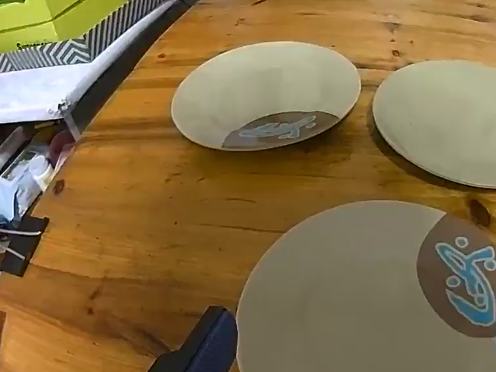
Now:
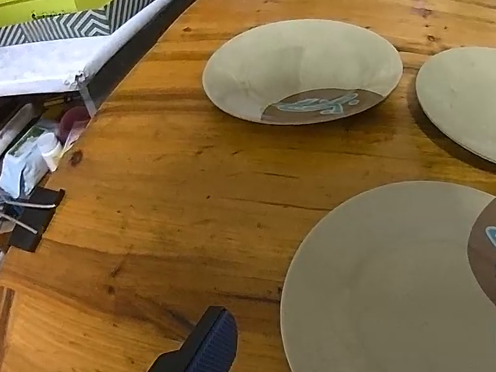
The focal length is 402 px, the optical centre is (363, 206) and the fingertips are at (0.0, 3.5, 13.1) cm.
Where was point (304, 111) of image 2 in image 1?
[263, 137]
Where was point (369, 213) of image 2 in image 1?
[320, 235]
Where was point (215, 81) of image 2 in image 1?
[181, 110]
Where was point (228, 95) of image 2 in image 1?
[193, 123]
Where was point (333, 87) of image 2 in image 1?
[293, 110]
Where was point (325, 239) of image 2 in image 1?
[278, 261]
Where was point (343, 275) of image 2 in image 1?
[296, 296]
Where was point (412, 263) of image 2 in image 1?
[361, 281]
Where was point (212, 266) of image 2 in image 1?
[178, 288]
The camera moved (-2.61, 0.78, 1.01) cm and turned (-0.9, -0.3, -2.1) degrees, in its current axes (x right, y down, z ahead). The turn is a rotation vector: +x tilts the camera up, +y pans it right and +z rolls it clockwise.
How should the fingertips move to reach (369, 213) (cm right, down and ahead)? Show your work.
Match in image 1: (320, 235)
Lens distortion: small
With the camera's turn undone = (320, 235) rotated by (0.9, 0.3, 2.1) degrees = (321, 227)
Shift in x = 321 − 369 = -48 px
Pixels from centre = 321 − 363 = -42 px
Depth = (focal length × move right − pixels from centre × move ahead) ÷ shift = (402 × (-2.61) − (-42) × 1.01) ÷ (-48) = (-1049.22 − (-42.42)) ÷ (-48) = -1006.8 ÷ (-48) = 21.0 cm
Right of the camera = (x − centre x) × depth ÷ focal length = (369 − 363) × 21.0 ÷ 402 = 0.3 cm
Down from the camera = (y − centre y) × depth ÷ focal length = (213 − 206) × 21.0 ÷ 402 = 0.4 cm
From the fingertips = (right, down, depth) − fingertips = (0.3, 0.4, 21.0) − (0.0, 3.5, 13.1) = (0.3, -3.1, 7.9) cm
Would the fingertips close on that exact spot? no
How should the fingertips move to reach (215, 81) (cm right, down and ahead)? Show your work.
Match in image 1: (181, 110)
Lens distortion: too large to triangulate
Depth ≈ 27.0 cm
Right of the camera ≈ -10.9 cm
Down from the camera ≈ -9.2 cm
From the fingertips = (right, down, depth) − fingertips = (-10.9, -9.2, 27.0) − (0.0, 3.5, 13.1) = (-10.9, -12.7, 13.9) cm
Would the fingertips close on that exact spot? no
